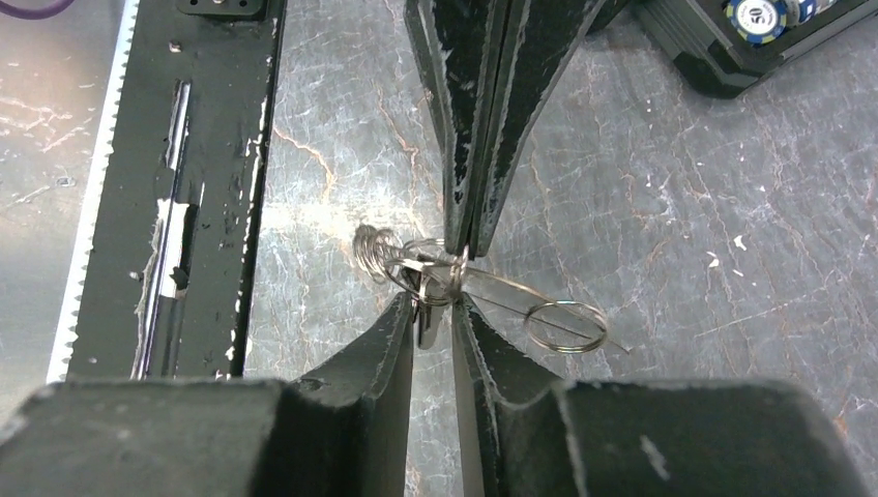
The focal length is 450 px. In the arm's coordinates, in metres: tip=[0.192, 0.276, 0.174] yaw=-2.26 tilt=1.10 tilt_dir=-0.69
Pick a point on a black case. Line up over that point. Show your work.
Black case: pixel (721, 62)
Where the gripper would land: (432, 300)
Offset right in the image ≈ 0.192 m
Offset up in the image ≈ 0.170 m
Image right, in the arm's axes = (cos(yaw), sin(yaw)) = (cos(-2.26), sin(-2.26)) = (-0.636, -0.772)
Image up, in the arm's axes = (-sin(yaw), cos(yaw)) = (0.772, -0.636)
Move = offset right * image right + offset up * image up = 0.192 * (-0.636, -0.772) + 0.170 * (0.772, -0.636) = (0.009, -0.256) m
Goal = tip + move = (0.192, 0.276) + (0.009, -0.256) = (0.201, 0.020) m
Distance to move = sqrt(0.009^2 + (-0.256)^2) = 0.256 m
Already lined up (within 0.02 m)? 0.256 >= 0.02, so no
